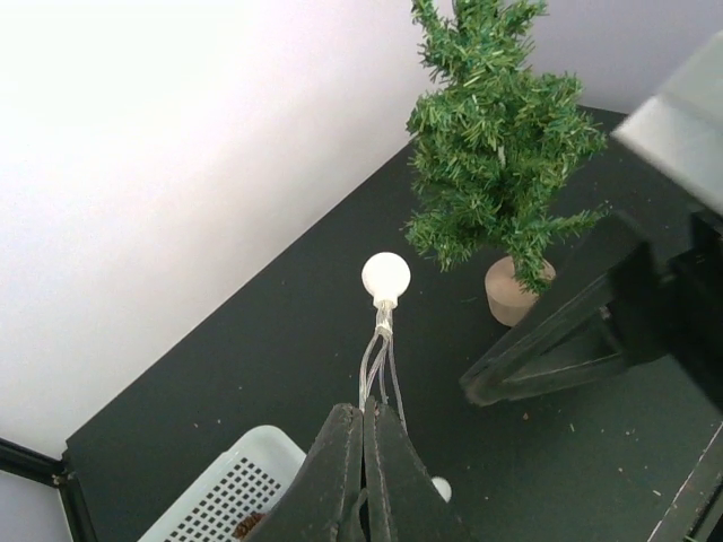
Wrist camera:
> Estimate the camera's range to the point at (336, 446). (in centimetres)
7.1
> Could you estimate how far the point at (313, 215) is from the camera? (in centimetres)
89.1
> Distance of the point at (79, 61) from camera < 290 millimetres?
no
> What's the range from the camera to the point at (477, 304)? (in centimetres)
65.8
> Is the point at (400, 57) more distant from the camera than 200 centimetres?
no
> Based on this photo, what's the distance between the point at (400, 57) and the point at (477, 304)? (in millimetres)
522
